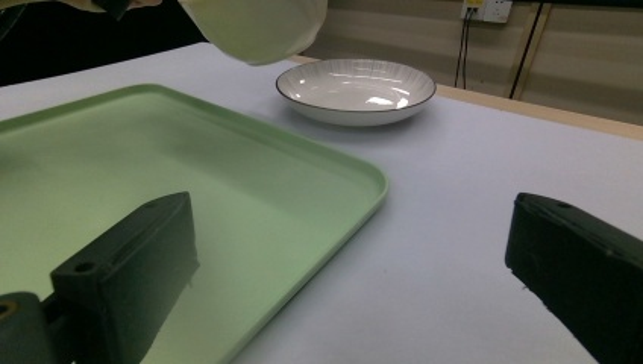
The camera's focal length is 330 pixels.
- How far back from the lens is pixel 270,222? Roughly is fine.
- Close to 0.23 metres.
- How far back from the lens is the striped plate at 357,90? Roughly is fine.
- Close to 0.42 metres.
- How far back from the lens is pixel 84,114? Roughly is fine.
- Close to 0.37 metres.
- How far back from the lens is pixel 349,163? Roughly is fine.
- Close to 0.27 metres.
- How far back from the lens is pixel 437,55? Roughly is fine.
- Close to 1.47 metres.
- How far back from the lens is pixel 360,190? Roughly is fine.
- Close to 0.25 metres.
